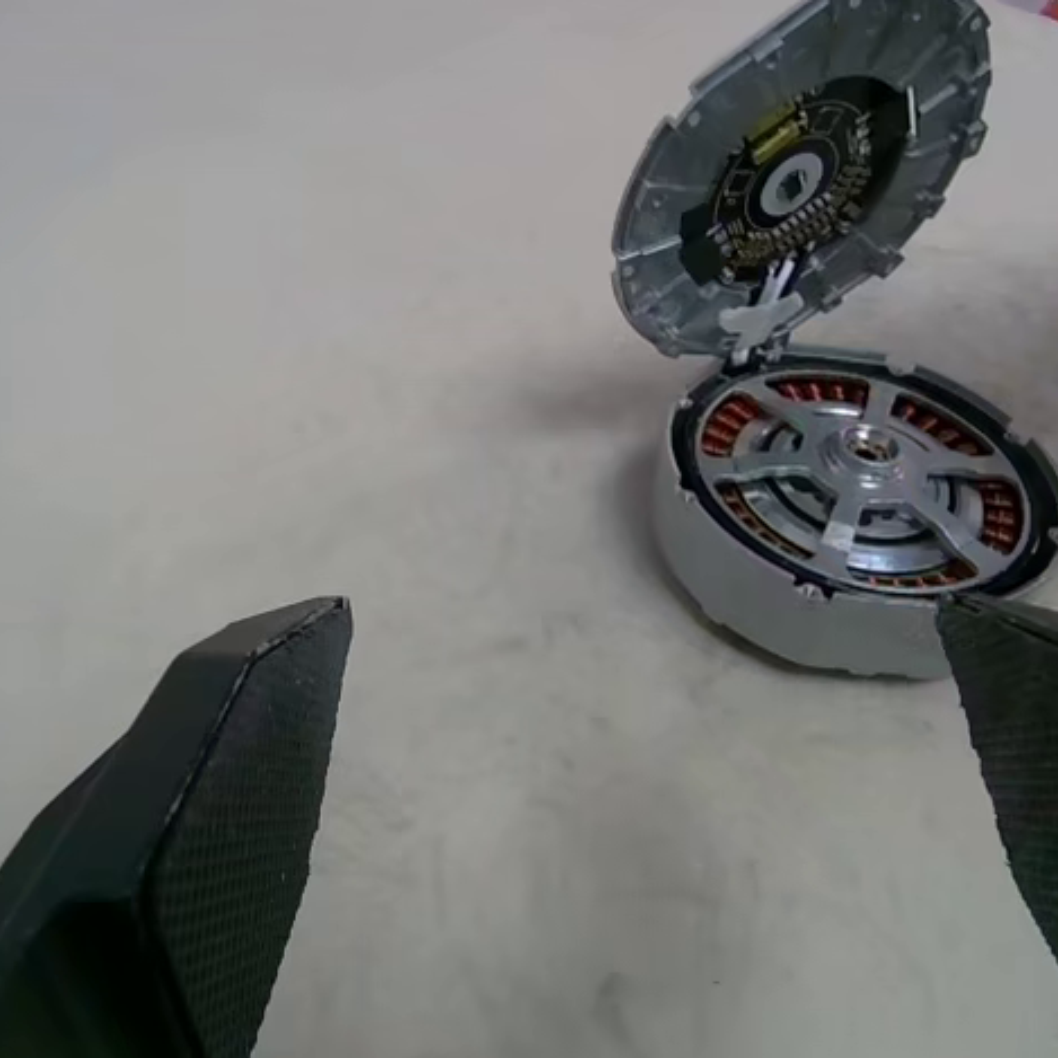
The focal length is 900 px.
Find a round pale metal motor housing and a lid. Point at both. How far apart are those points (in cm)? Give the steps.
Round pale metal motor housing: at (840, 490), depth ~ 17.3 cm
Lid: at (808, 156), depth ~ 16.2 cm
Offset in the image plane ~ 6.1 cm
Depth offset = 17.3 - 16.2 = 1.1 cm
Straight-line distance = sqrt(offset in the image plane**2 + depth offset**2) = sqrt(6.1**2 + 1.1**2) = 6.2 cm
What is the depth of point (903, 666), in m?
0.164
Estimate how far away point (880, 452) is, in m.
0.183
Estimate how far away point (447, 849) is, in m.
0.151
